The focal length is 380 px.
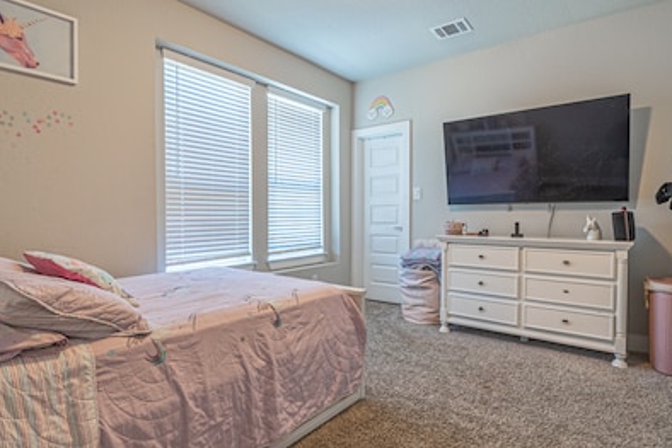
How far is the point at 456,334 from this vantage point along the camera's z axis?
131 inches

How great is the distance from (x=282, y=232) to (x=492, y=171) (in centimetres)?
209

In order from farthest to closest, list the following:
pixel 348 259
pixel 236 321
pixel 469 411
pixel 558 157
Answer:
pixel 348 259
pixel 558 157
pixel 469 411
pixel 236 321

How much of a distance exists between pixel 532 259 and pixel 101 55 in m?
3.36

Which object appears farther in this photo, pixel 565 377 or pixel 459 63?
pixel 459 63

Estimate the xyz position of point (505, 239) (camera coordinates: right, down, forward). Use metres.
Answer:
(1.35, 0.11, 3.08)

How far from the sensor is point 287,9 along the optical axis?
287 centimetres

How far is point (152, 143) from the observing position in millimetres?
2651

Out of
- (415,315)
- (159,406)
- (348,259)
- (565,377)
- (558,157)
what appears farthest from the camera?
(348,259)

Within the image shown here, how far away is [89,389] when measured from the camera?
1116 mm

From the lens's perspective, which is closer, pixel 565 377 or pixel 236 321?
pixel 236 321

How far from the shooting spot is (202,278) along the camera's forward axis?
7.76ft

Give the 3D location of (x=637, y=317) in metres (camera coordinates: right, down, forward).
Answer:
(2.31, 0.71, 3.01)

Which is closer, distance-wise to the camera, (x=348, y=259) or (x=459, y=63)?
(x=459, y=63)

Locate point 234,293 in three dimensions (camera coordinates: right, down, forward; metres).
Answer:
(-0.52, 0.35, 1.92)

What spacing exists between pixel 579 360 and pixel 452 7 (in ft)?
9.00

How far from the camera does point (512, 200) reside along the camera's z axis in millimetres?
3387

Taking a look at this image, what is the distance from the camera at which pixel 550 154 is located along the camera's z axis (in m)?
3.17

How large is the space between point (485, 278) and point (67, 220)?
10.0 feet

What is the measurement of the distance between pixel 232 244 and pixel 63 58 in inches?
70.9

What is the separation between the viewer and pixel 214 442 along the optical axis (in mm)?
1430

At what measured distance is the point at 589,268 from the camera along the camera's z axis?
2786 millimetres

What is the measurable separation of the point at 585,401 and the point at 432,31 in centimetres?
291
